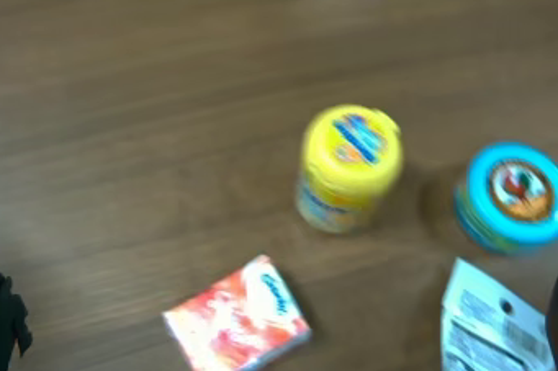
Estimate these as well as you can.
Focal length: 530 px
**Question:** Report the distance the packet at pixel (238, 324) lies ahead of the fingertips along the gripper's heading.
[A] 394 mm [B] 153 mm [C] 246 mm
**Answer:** [B]

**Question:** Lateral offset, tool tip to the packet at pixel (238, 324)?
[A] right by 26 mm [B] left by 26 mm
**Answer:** [B]

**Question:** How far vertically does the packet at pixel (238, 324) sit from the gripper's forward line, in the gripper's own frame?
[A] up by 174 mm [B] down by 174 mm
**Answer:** [B]

